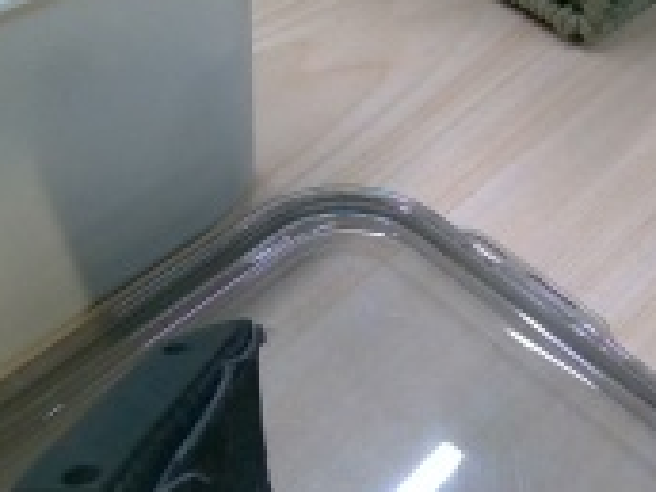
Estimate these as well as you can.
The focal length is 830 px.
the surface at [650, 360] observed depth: 171 millimeters
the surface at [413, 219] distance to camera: 193 millimeters
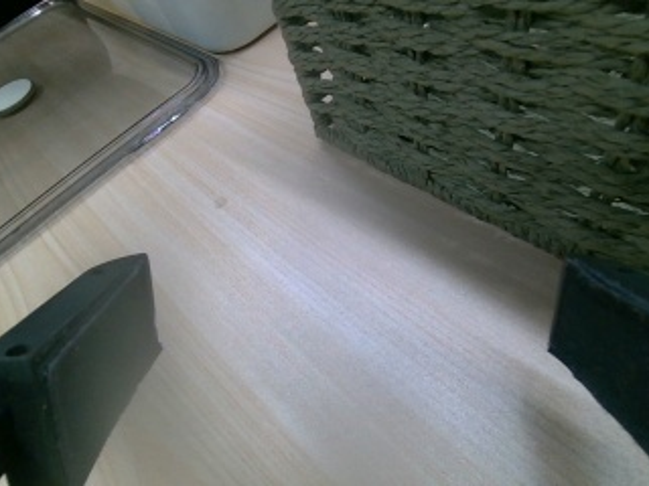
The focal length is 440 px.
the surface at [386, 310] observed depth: 143 millimeters
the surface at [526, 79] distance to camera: 103 millimeters
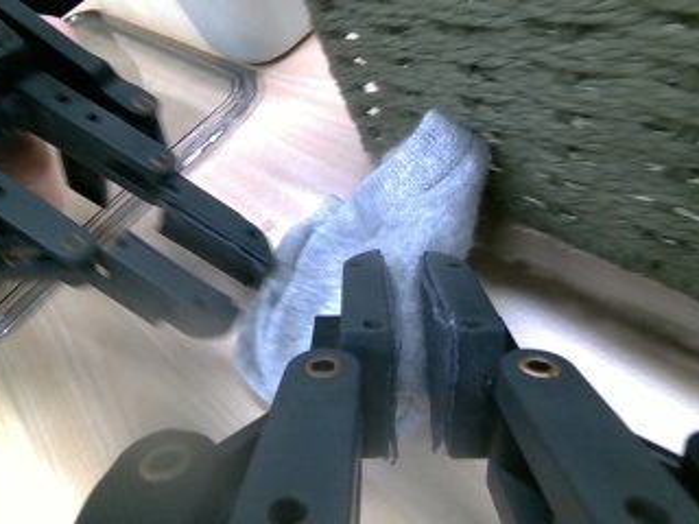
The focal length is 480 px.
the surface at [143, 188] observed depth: 154 millimeters
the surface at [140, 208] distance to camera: 236 millimeters
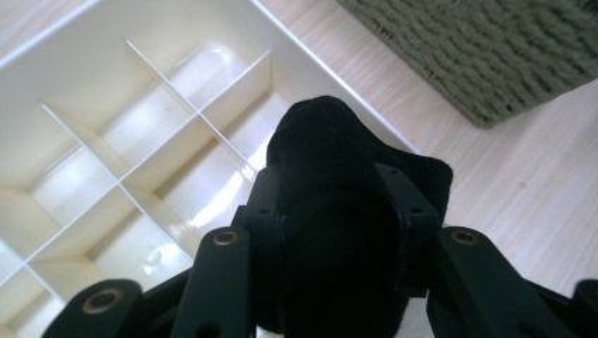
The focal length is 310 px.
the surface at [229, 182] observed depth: 213 millimeters
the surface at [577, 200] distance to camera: 238 millimeters
